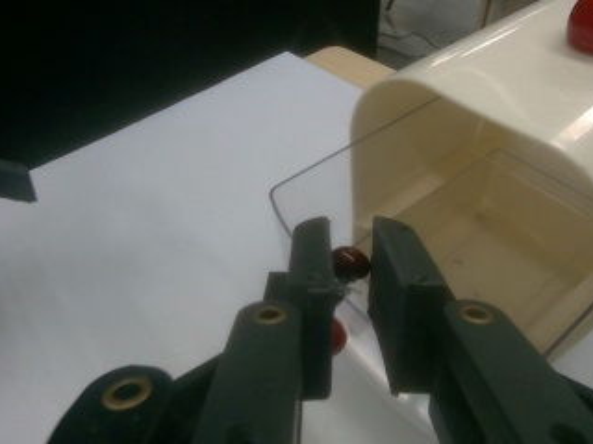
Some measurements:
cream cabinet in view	yes
